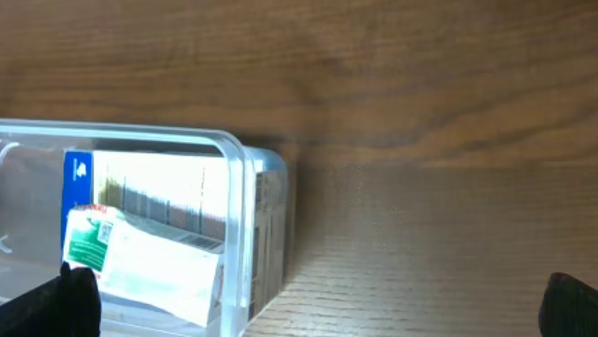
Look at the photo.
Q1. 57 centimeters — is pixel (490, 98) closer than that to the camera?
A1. Yep.

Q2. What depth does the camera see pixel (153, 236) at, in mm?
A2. 304 millimeters.

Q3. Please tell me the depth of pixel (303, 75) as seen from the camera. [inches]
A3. 12.7 inches.

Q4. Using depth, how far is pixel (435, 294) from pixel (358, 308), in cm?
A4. 5.4 centimeters.

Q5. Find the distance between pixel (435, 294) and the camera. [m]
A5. 0.295 meters.

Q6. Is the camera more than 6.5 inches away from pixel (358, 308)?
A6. Yep.

